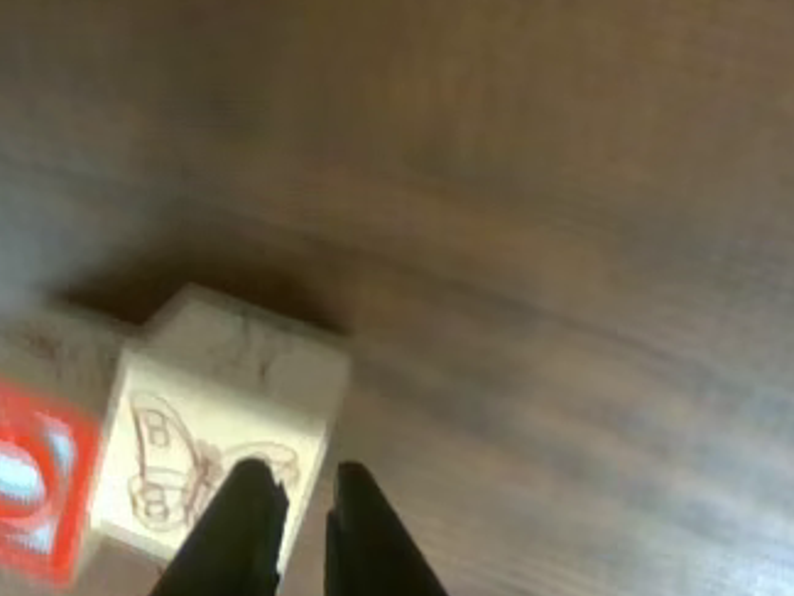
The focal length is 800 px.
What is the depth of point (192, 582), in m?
0.064
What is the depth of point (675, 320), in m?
0.126
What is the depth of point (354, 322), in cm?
13.6
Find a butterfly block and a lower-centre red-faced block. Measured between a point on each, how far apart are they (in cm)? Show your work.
Butterfly block: at (231, 386), depth: about 11.5 cm
Lower-centre red-faced block: at (1, 445), depth: about 11.9 cm
Difference in the image plane: about 3.6 cm
Depth difference = 11.9 - 11.5 = 0.4 cm
Distance = sqrt(difference in the image plane^2 + depth difference^2) = sqrt(3.6^2 + 0.4^2) = 3.6 cm
